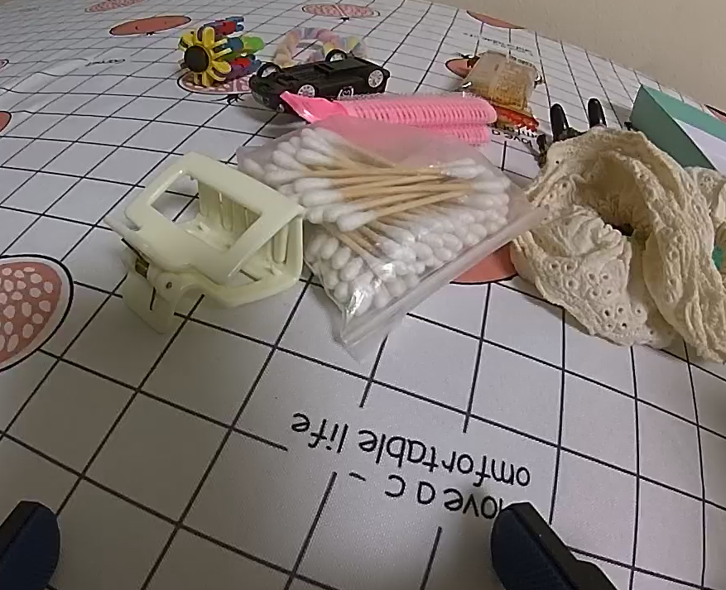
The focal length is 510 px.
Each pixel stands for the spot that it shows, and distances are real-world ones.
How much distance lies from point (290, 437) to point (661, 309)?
0.133 m

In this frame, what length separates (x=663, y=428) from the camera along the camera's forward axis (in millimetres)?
145

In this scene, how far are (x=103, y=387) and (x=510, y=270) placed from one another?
0.474 feet

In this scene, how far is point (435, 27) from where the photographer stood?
1.424ft

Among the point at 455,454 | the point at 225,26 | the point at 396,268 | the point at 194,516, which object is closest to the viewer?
the point at 194,516

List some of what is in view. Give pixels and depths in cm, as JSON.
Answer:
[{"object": "sunflower-type colourful toy", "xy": [214, 50], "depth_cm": 25.7}, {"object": "snack packet", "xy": [504, 83], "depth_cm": 26.8}]

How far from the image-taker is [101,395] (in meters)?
0.125

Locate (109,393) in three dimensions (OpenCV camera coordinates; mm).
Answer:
(-70, 26, 126)

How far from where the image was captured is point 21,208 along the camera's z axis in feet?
0.592

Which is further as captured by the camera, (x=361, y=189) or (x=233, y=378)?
(x=361, y=189)

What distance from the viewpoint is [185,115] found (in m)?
0.248

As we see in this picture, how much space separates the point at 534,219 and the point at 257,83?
5.61 inches

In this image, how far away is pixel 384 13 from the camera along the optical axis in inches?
17.74

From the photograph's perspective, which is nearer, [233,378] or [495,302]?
[233,378]

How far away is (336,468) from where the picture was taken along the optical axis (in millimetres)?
121

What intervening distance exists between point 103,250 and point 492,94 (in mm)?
213

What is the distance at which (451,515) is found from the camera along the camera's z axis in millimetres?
117

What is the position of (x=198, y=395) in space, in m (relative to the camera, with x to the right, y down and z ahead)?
(-0.044, 0.027, 0.130)
